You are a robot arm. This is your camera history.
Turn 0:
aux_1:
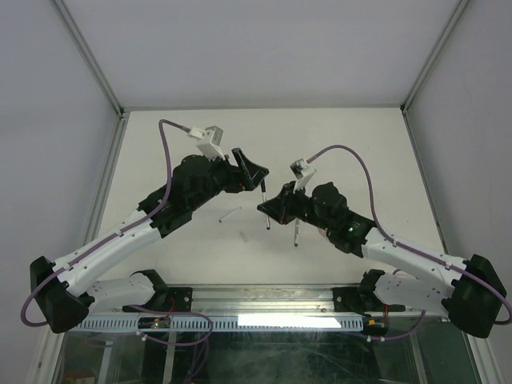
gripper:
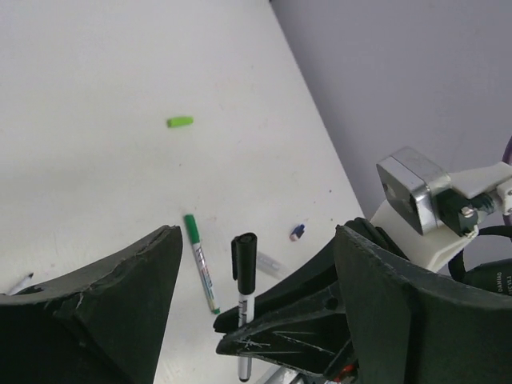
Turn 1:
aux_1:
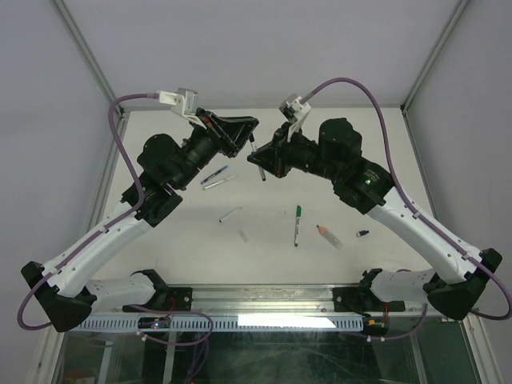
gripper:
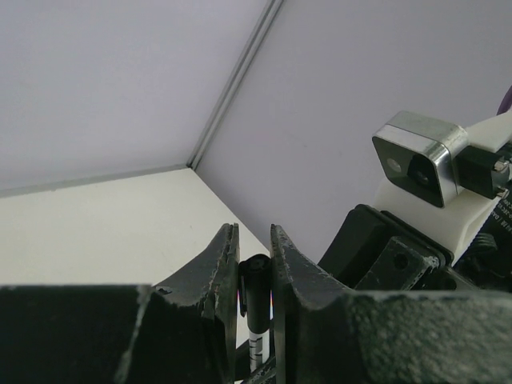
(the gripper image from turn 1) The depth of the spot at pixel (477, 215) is 15.2 cm.
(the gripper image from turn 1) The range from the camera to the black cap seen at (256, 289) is 13.5 cm.
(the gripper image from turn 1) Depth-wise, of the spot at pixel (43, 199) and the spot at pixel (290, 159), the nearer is the spot at pixel (43, 199).
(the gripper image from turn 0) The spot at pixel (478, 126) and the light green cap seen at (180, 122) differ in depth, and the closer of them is the light green cap seen at (180, 122).
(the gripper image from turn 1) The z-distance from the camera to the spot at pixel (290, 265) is 9.5 cm.
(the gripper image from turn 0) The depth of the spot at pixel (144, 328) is 10.3 cm.
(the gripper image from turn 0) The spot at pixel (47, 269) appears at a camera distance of 32.3 cm.
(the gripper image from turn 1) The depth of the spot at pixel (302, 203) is 83.7 cm.
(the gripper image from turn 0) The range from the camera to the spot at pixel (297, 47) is 80.0 cm.
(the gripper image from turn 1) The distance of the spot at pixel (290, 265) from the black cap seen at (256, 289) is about 4.5 cm.
